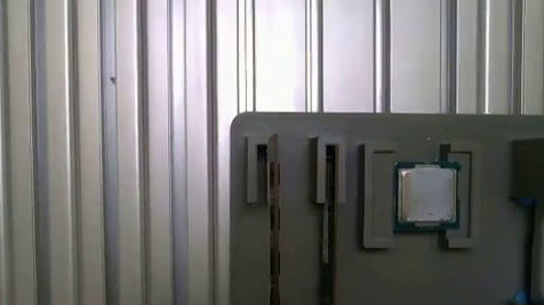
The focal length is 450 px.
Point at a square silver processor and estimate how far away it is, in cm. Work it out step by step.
Location: (428, 185)
Edge pixels: (427, 165), (427, 224)
Size in the image = 224 - 165 = 59 px
Actual size ~ 3.2 cm
Depth = focal length * actual size / size in the image = 450 * 3.2 / 59 = 24.4 cm
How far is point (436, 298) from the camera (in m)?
0.25
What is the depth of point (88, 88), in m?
0.25
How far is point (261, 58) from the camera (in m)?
0.26
